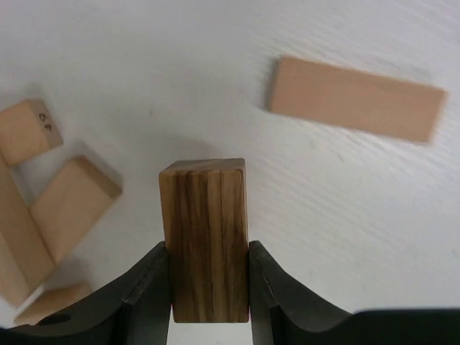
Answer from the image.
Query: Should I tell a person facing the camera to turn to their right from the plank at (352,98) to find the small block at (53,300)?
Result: yes
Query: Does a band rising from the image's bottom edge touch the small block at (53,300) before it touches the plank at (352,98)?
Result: yes
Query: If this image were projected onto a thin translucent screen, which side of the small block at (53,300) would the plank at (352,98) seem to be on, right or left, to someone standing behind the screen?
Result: left
